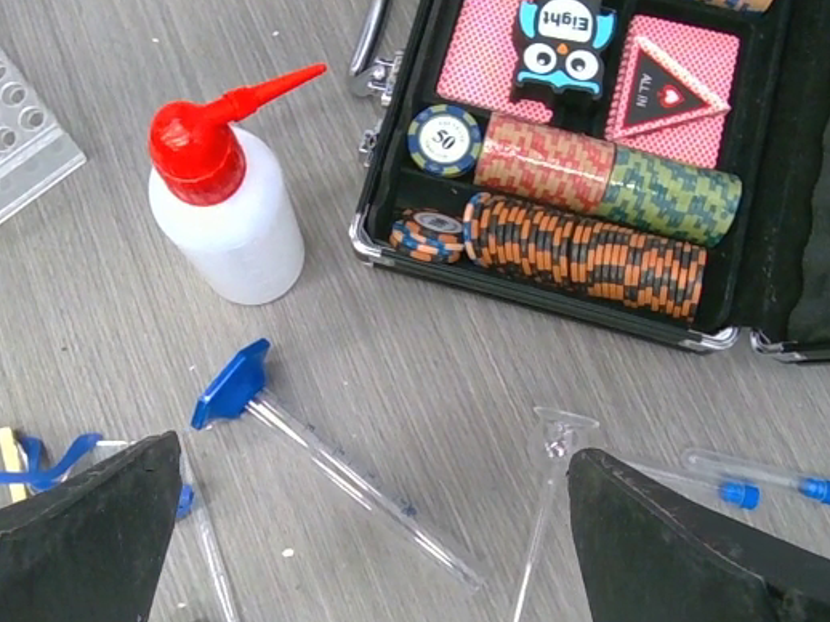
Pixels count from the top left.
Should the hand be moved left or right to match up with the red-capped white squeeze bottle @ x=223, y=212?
Left.
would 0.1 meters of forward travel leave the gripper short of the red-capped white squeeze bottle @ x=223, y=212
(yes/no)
Yes.
